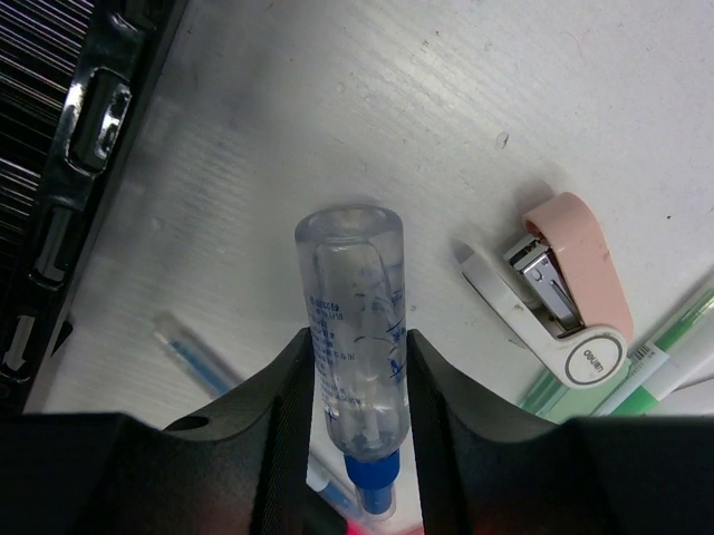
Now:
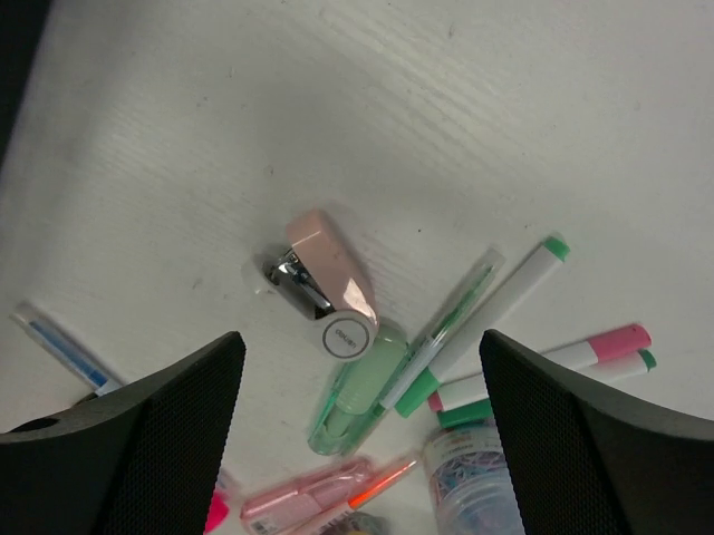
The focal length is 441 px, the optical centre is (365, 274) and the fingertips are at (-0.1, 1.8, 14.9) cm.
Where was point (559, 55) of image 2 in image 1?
out of view
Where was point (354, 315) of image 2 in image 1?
[610, 332]
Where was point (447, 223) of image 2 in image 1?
[702, 209]
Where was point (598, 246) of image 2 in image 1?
out of view
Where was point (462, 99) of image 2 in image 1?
out of view
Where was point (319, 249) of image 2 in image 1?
[586, 247]
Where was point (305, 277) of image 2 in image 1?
[553, 285]
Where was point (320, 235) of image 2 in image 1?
[590, 230]
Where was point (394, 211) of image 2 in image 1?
[646, 192]
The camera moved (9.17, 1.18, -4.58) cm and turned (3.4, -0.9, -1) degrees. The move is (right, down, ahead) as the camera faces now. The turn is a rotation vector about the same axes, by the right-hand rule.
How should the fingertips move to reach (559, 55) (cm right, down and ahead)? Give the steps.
Same point in image 1: out of view, so can't triangulate
Estimated depth ≈ 18.0 cm
Right of the camera ≈ 8.0 cm
Down from the camera ≈ -9.1 cm
Offset = (right, down, depth) - fingertips = (8.0, -9.1, 18.0) - (-0.1, 1.8, 14.9) = (8.1, -10.9, 3.1) cm
Would closing now pinch that exact spot? no
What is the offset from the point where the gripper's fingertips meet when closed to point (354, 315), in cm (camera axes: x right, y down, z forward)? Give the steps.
Same point in image 1: (610, 332)
Lens distortion: small
Corrected for the turn = (610, 332) rotated by (-3.4, 0.9, 1) degrees = (620, 364)
Parallax in x = 620 - 354 = 266 px
Pixels from centre = 620 - 365 = 255 px
Depth = (focal length * move right - pixels from centre * move ahead) / parallax = (441 * 9.17 - 255 * (-4.58)) / 266 = (4043.97 - (-1167.9)) / 266 = 5211.87 / 266 = 19.6 cm
Right of the camera = (x - centre x) * depth / focal length = (354 - 365) * 19.6 / 441 = -0.5 cm
Down from the camera = (y - centre y) * depth / focal length = (315 - 274) * 19.6 / 441 = 1.8 cm
Offset = (right, down, depth) - fingertips = (-0.5, 1.8, 19.6) - (-0.1, 1.8, 14.9) = (-0.4, 0.0, 4.7) cm
Would closing now pinch that exact spot? no
